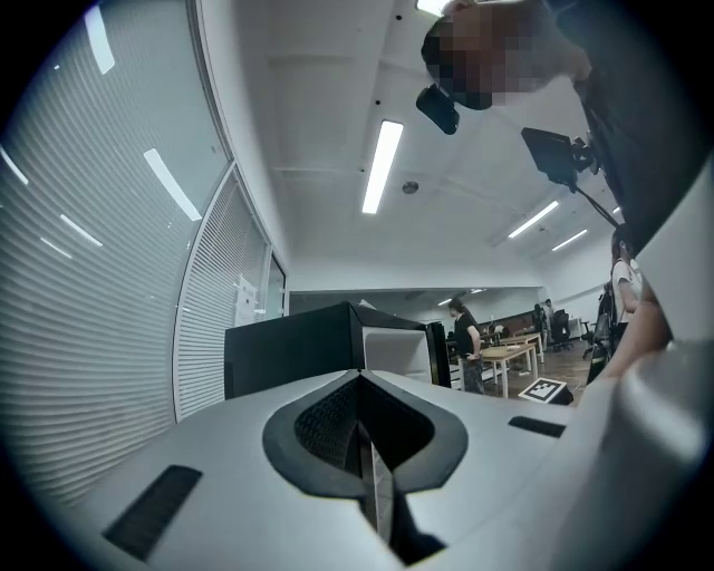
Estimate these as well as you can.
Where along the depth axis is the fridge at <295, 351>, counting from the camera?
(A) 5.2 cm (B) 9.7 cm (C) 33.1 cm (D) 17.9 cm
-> D
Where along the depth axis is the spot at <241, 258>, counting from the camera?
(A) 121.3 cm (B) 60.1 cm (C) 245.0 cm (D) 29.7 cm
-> A
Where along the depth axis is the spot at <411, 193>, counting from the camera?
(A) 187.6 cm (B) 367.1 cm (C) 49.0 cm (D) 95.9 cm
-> A
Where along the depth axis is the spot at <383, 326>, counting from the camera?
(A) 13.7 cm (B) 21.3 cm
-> B
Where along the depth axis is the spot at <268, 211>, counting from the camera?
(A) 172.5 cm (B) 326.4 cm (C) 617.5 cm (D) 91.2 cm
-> A
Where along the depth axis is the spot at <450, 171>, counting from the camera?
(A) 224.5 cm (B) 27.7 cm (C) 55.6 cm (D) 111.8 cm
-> A
